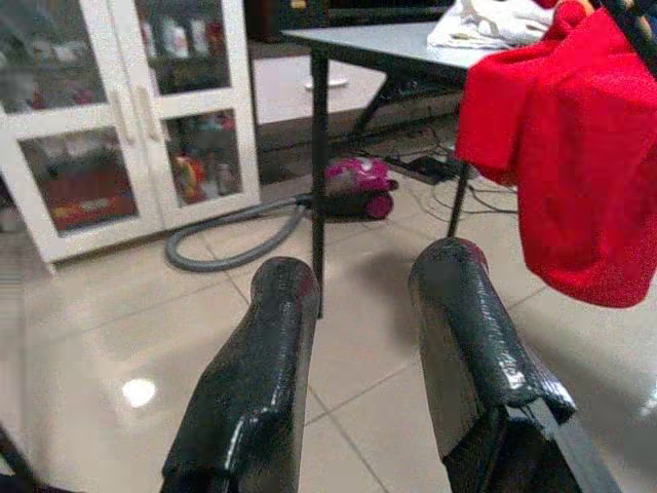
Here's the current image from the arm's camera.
[request] Given pixel (147, 97) and pixel (600, 265), return the one closer to the camera. Return JSON.
[reply] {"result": "pixel (600, 265)"}
[request] Given pixel (52, 72) and pixel (359, 456), return the one closer to the camera. Return JSON.
[reply] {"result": "pixel (359, 456)"}
[request] Does the gap between the lens and pixel (181, 17) exceed 20 in? Return JSON.
[reply] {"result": true}
[request] What's the depth of pixel (145, 195) in this frame in inches? Return JSON.
[reply] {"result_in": 50}
[request] Estimate how far pixel (145, 195) lies from pixel (181, 17) in the physical scene. Report lengths in inches. Return JSON.
[reply] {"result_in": 20}
[request] What's the z-distance of pixel (185, 40) from the camera in inches? Return JSON.
[reply] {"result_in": 45}
